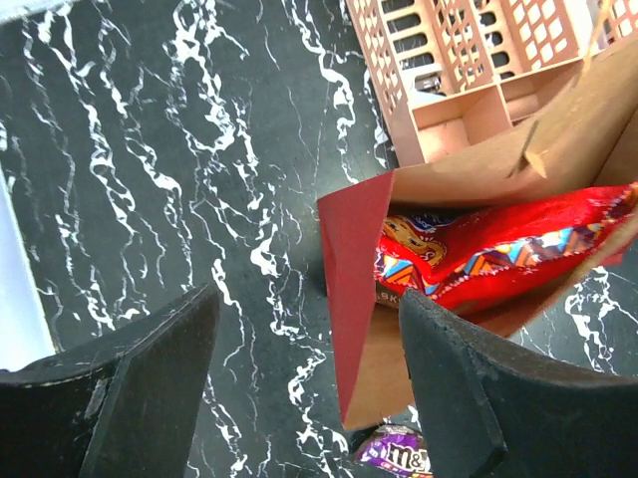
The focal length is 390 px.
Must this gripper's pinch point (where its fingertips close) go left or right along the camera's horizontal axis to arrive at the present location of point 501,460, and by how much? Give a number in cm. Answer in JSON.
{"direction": "right", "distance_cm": 3.6}

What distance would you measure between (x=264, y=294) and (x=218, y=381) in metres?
0.110

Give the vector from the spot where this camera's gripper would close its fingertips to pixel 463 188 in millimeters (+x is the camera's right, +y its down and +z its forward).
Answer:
(85, -48, 66)

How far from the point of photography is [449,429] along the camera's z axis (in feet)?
0.294

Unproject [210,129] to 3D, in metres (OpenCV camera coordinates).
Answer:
(-0.113, -0.125, 0.437)

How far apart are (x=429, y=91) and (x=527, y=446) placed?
1.379 feet

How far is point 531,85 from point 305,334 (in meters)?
0.345

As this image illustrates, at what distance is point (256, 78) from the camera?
0.437 m

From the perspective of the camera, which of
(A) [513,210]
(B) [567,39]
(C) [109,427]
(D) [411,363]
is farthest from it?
(B) [567,39]

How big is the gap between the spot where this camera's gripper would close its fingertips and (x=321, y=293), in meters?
0.286

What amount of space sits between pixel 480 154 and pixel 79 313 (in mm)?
443

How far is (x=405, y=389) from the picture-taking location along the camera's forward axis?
7.01 inches

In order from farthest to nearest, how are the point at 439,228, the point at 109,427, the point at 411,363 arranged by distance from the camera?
1. the point at 439,228
2. the point at 411,363
3. the point at 109,427

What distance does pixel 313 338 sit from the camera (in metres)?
0.432

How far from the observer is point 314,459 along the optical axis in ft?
1.414

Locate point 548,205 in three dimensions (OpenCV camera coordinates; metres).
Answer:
(0.138, -0.021, 0.226)

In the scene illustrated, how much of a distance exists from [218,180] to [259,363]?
0.209m

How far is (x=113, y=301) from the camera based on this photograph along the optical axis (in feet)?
1.429

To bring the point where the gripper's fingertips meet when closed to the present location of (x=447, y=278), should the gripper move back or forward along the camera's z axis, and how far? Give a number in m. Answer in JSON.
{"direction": "forward", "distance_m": 0.083}

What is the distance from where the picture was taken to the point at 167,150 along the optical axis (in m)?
0.437

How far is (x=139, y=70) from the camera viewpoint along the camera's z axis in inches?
17.27

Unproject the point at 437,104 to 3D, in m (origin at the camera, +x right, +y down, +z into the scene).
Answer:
(0.113, -0.124, 0.350)

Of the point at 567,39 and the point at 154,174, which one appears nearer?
the point at 567,39

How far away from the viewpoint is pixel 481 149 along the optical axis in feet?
0.581

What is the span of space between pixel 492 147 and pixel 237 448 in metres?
0.408

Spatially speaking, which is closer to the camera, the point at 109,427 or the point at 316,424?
the point at 109,427
